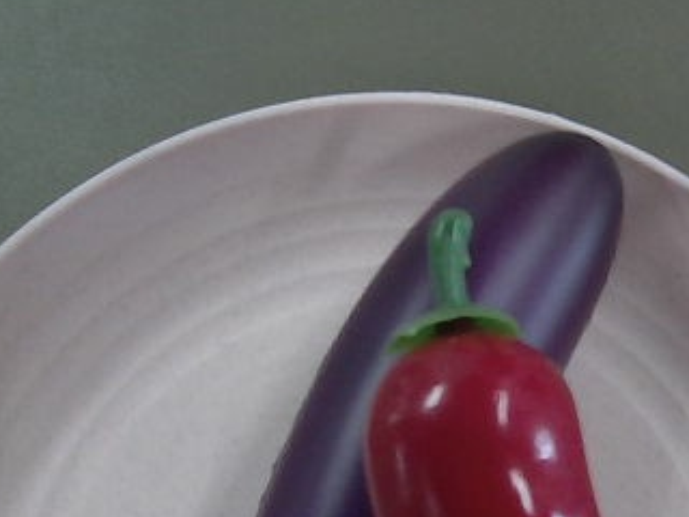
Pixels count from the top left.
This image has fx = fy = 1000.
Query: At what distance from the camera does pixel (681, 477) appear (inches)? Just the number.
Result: 7.9
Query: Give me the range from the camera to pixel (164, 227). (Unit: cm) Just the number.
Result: 22.3
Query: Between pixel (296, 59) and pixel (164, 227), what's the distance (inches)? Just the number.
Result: 2.4
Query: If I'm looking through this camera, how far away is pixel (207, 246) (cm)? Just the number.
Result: 22.5
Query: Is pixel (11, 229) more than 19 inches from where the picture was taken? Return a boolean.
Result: False
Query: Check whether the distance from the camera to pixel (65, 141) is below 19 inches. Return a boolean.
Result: True
